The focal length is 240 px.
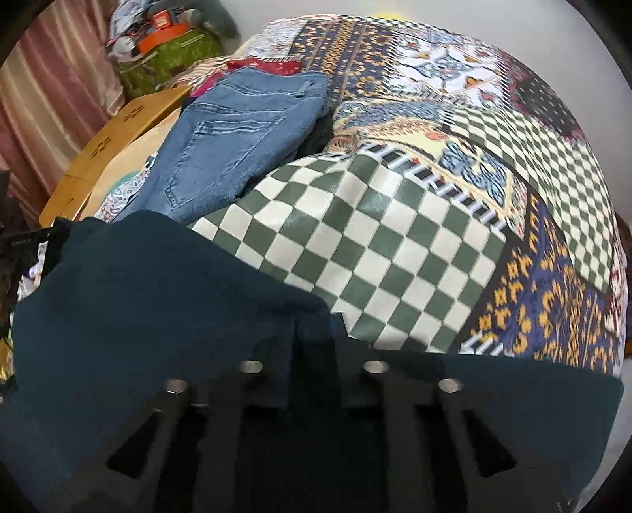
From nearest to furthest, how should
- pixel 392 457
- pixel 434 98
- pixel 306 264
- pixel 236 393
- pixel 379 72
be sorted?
1. pixel 392 457
2. pixel 236 393
3. pixel 306 264
4. pixel 434 98
5. pixel 379 72

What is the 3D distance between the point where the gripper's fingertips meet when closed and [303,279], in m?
0.028

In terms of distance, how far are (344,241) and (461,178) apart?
3.72 inches

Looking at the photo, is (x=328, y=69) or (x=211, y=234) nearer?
(x=211, y=234)

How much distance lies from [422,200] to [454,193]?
0.026 metres

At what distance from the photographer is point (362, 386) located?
0.070 m

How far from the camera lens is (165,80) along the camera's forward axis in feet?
2.975

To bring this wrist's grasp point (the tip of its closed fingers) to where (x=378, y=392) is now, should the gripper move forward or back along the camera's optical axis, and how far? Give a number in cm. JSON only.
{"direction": "back", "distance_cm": 6.3}

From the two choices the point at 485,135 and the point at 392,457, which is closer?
the point at 392,457

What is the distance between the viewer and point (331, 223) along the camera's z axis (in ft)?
0.433

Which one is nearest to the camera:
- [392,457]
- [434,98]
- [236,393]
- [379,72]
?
[392,457]

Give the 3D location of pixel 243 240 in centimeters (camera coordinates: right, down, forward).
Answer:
(-3.7, -1.2, 13.6)

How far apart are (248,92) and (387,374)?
1.179ft

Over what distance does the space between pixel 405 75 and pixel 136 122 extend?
24.69 inches

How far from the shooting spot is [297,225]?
0.132 metres

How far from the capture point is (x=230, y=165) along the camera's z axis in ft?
0.693

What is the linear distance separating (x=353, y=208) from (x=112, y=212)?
333 mm

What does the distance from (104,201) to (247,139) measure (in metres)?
0.248

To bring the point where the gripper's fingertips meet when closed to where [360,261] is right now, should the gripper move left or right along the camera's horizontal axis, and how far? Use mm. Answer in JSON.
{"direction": "right", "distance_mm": 28}

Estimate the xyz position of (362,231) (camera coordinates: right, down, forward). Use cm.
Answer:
(3.1, -1.7, 13.4)

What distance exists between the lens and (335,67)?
33.3cm

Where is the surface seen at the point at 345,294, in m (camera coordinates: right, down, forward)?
(0.020, 0.018, 0.132)

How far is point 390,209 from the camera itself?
134mm

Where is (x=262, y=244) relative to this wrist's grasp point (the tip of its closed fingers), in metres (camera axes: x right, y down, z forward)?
(-0.027, -0.046, 0.005)

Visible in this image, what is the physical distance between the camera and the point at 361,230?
13.4 centimetres

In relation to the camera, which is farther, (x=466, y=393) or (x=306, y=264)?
(x=306, y=264)

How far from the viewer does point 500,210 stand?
0.127 metres
